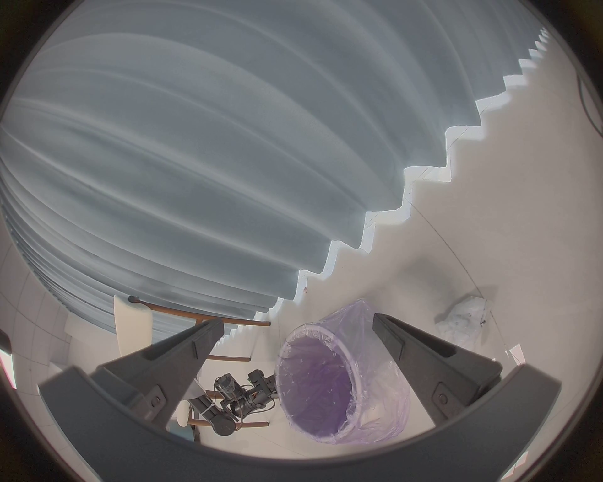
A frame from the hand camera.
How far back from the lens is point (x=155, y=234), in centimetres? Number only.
43.8
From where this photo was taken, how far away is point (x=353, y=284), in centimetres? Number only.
52.6
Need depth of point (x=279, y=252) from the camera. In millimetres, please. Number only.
537
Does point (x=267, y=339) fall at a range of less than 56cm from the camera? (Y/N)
N
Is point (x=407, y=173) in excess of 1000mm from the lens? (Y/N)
N
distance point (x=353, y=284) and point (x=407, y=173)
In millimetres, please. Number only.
426
